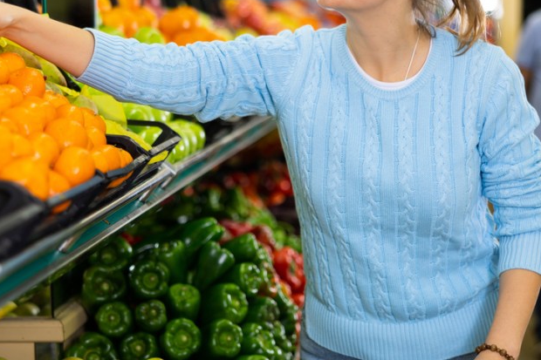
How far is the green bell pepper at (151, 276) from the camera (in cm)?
241.4
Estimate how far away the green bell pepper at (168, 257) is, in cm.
250.6
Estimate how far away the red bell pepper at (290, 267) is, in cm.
306.4
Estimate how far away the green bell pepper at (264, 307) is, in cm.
254.1
